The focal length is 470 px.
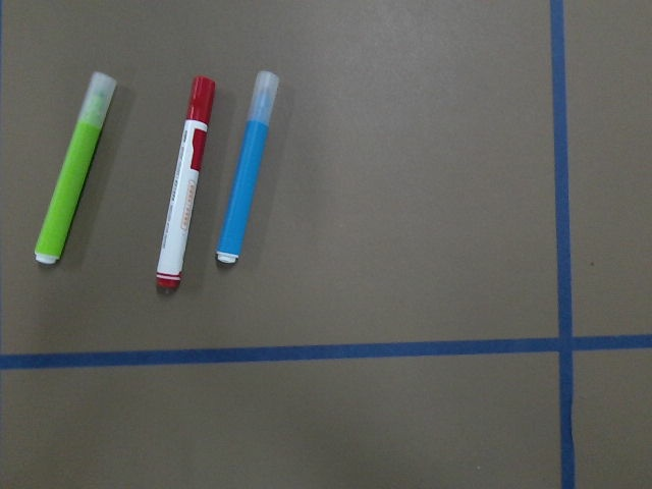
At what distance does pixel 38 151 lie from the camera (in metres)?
0.317

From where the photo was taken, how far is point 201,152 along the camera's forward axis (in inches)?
12.56

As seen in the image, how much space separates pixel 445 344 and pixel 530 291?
2.91 inches

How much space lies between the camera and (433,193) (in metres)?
0.339

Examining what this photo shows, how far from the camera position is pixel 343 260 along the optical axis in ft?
1.093

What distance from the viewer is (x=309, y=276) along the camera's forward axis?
331 mm

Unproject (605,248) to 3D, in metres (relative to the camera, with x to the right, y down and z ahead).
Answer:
(0.208, 0.004, 0.349)

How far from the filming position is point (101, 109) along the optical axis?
0.320m

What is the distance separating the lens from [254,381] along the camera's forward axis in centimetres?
32.7

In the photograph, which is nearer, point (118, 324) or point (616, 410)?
point (118, 324)

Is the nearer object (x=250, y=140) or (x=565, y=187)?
(x=250, y=140)

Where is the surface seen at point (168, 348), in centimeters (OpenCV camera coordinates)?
(-10.8, 7.3, 32.2)

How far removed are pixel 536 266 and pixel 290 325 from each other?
18.4 centimetres

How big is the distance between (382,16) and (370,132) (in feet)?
0.278

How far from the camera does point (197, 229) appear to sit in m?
0.325

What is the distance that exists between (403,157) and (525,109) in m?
0.098

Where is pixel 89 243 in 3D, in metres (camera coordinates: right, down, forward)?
(-0.161, 0.001, 0.319)

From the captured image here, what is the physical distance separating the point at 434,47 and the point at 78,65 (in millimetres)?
249

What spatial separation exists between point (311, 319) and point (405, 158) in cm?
13.3

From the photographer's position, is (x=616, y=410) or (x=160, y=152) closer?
(x=160, y=152)

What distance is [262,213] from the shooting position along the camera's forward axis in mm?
329
